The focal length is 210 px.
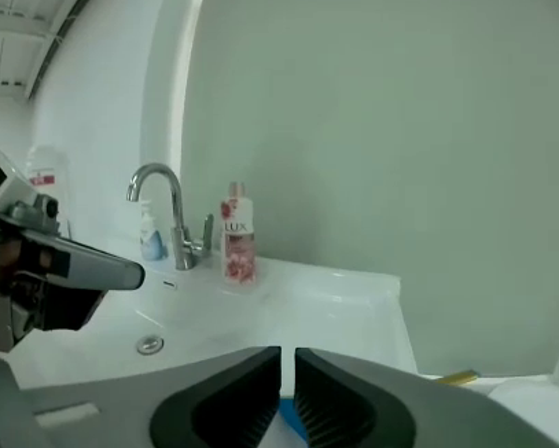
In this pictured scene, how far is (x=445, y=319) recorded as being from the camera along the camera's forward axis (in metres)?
0.424

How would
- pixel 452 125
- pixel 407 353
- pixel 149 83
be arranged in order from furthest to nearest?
1. pixel 149 83
2. pixel 452 125
3. pixel 407 353

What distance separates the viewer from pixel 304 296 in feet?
1.375

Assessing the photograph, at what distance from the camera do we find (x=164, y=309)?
0.470 meters

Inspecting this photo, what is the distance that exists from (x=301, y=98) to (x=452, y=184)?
438mm

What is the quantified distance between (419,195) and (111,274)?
0.564m

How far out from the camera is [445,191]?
405mm

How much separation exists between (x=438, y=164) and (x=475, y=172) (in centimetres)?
9.6

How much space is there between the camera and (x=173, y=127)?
0.704 meters

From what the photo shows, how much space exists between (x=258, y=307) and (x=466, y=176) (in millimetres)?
555

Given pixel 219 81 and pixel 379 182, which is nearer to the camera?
pixel 379 182

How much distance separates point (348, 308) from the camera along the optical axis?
368mm

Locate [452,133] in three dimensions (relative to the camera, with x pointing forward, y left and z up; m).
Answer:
(0.381, -0.397, 0.224)

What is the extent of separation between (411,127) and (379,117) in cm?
7.9

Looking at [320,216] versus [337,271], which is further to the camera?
[320,216]

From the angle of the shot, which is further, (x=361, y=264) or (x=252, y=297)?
(x=361, y=264)

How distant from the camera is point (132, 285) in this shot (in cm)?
16.1

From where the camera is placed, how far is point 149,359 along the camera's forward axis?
367 mm

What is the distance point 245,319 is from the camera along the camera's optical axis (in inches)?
15.37

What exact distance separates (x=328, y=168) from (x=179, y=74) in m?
0.676

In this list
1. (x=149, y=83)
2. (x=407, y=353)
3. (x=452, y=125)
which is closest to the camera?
(x=407, y=353)

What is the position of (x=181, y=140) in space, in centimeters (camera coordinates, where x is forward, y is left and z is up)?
(68.3, 34.0, 29.4)

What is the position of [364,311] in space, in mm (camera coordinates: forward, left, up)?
(354, -163, -166)
